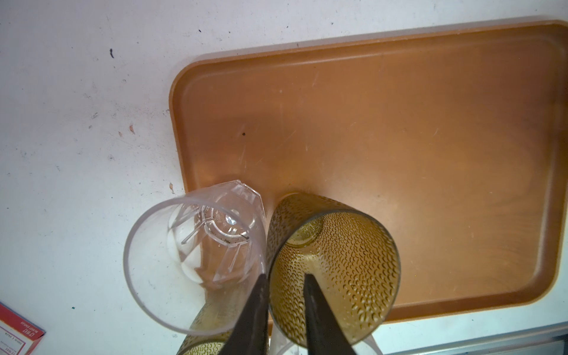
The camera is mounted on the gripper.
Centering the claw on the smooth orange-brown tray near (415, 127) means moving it 12.9 cm to the right and 3.9 cm up.
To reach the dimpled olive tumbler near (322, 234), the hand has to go right.
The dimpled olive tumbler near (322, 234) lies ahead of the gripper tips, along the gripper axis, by 8.5 cm.
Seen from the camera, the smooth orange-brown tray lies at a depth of 19.4 cm.
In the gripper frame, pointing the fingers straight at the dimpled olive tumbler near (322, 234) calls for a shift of 3.7 cm to the right and 4.7 cm down.
